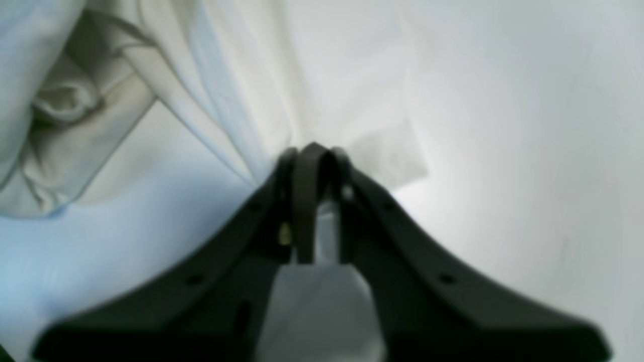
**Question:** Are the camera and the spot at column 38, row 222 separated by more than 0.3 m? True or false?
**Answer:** false

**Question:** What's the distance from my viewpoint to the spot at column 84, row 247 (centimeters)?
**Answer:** 13.6 cm

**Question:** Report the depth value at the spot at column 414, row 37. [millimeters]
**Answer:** 137 mm

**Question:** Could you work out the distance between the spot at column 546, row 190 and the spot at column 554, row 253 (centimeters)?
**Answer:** 3.1 cm

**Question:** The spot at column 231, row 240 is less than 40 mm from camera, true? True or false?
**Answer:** false

